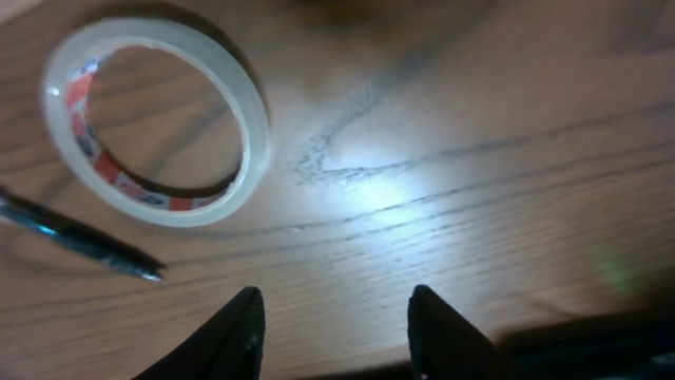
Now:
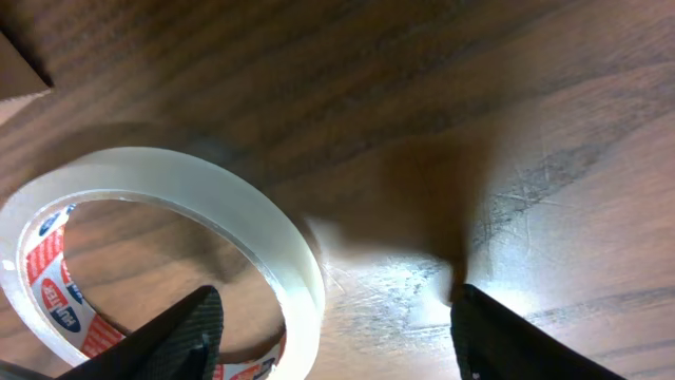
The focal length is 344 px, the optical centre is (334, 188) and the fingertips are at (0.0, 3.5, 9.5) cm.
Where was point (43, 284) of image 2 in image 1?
[74, 114]
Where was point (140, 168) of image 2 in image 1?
[162, 28]
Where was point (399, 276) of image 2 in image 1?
[317, 129]
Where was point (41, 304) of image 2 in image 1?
[71, 128]
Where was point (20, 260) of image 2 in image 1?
[65, 88]
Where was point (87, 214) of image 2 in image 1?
[110, 67]
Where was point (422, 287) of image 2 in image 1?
[331, 139]
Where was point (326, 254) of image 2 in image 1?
[274, 114]
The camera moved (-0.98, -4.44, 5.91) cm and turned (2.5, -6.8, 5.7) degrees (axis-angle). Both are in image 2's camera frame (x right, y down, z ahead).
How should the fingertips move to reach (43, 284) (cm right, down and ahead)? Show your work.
Same point in image 1: (74, 114)
Lens distortion: small
Without the rotation = (74, 114) rotated by (-2.5, 6.8, -5.7) degrees = (130, 157)
Disparity in y = 157 − 284 = -127 px
Pixels from centre = 157 − 188 = -31 px
Depth = (focal length × move down − pixels from centre × move ahead) ÷ disparity = (344 × (-4.44) − (-31) × 5.91) ÷ (-127) = (-1527.36 − (-183.21)) ÷ (-127) = -1344.15 ÷ (-127) = 10.6 cm
Right of the camera = (x − centre x) × depth ÷ focal length = (43 − 334) × 10.6 ÷ 344 = -9.0 cm
Down from the camera = (y − centre y) × depth ÷ focal length = (284 − 188) × 10.6 ÷ 344 = 3.0 cm
From the fingertips = (right, down, depth) − fingertips = (-9.0, 3.0, 10.6) − (0.0, 3.5, 9.5) = (-9.0, -0.5, 1.1) cm
Between the fingers? no
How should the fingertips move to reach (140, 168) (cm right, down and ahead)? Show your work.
Same point in image 1: (162, 28)
Lens distortion: small
Without the rotation = (162, 28) rotated by (-2.5, 6.8, -5.7) degrees = (200, 68)
Disparity in y = 68 − 168 = -100 px
Pixels from centre = 68 − 188 = -120 px
Depth = (focal length × move down − pixels from centre × move ahead) ÷ disparity = (344 × (-4.44) − (-120) × 5.91) ÷ (-100) = (-1527.36 − (-709.2)) ÷ (-100) = -818.16 ÷ (-100) = 8.2 cm
Right of the camera = (x − centre x) × depth ÷ focal length = (140 − 334) × 8.2 ÷ 344 = -4.6 cm
Down from the camera = (y − centre y) × depth ÷ focal length = (168 − 188) × 8.2 ÷ 344 = -0.5 cm
From the fingertips = (right, down, depth) − fingertips = (-4.6, -0.5, 8.2) − (0.0, 3.5, 9.5) = (-4.6, -4.0, -1.3) cm
Between the fingers? no
